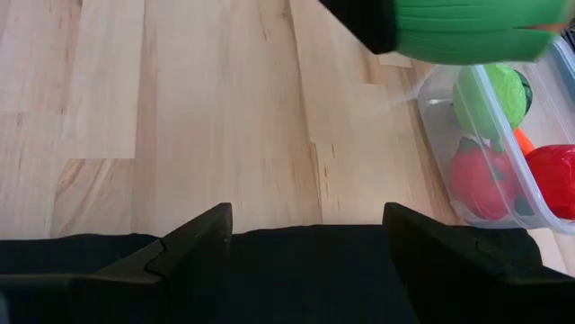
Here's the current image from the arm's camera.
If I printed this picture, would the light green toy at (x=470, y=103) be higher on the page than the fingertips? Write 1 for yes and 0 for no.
1.

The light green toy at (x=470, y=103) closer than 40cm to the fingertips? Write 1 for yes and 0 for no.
1

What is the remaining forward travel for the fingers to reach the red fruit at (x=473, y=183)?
Around 12.2cm forward.

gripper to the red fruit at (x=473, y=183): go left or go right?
That's right.

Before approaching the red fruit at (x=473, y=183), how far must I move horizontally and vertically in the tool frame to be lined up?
Move the gripper 14.3cm right and 4.2cm down.

